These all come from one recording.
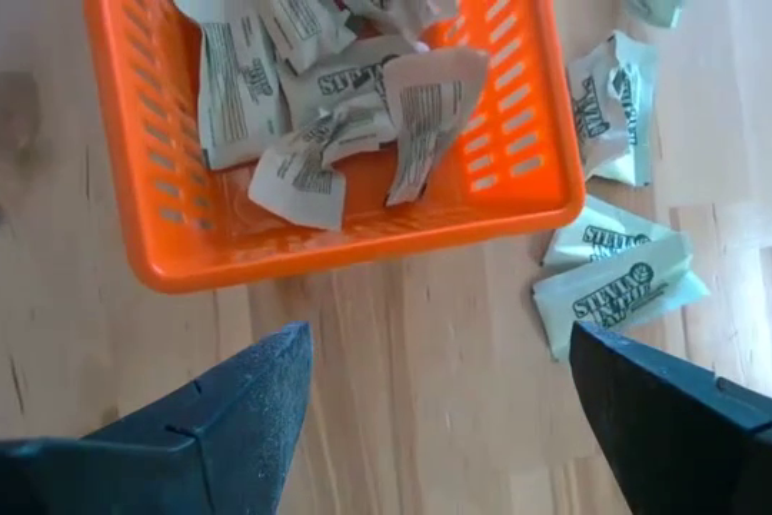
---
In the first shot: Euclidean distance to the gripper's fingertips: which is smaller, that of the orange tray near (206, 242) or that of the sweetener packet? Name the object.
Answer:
the orange tray
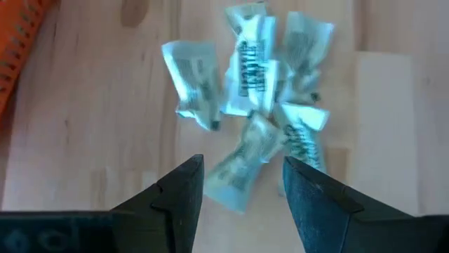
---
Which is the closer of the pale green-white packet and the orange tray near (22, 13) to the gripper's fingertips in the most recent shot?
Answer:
the pale green-white packet
